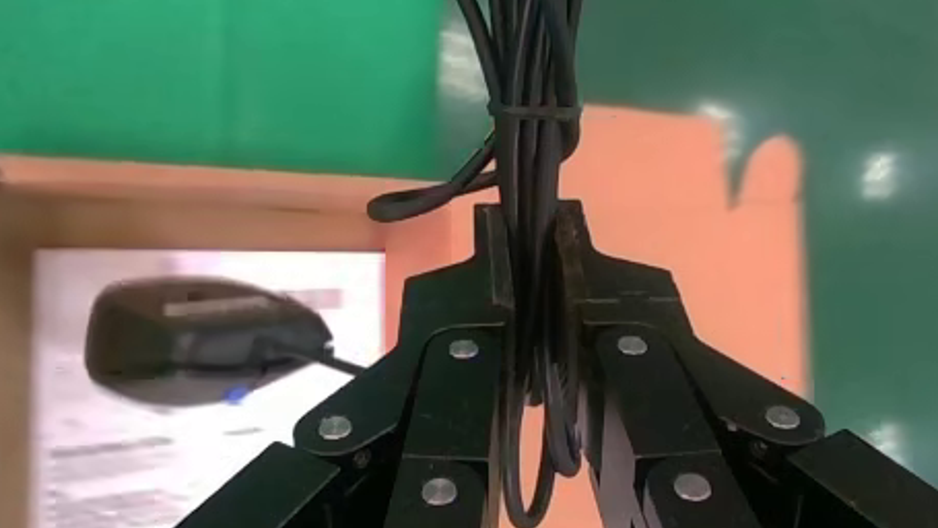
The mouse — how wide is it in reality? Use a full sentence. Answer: The true width of the mouse is 4.8 cm.
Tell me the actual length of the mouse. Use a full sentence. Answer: Physically, the mouse is about 9.6 cm in length.
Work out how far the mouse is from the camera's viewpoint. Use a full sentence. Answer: Looking through the camera, the mouse is about 34.6 cm away.
